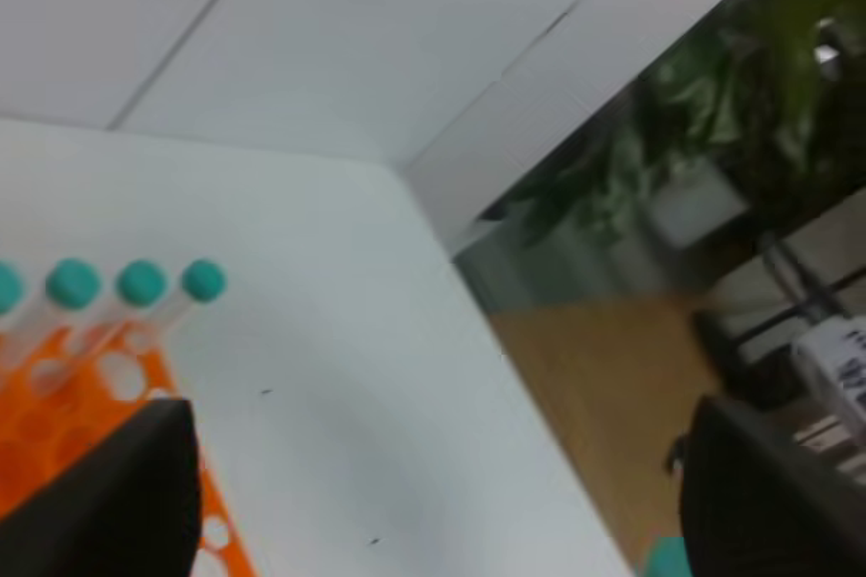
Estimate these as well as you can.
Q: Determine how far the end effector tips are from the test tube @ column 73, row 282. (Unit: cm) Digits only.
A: 27.3
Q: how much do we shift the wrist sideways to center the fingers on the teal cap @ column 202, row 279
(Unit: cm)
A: left by 10.6
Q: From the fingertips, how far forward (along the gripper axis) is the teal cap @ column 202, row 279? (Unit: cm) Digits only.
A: 27.5
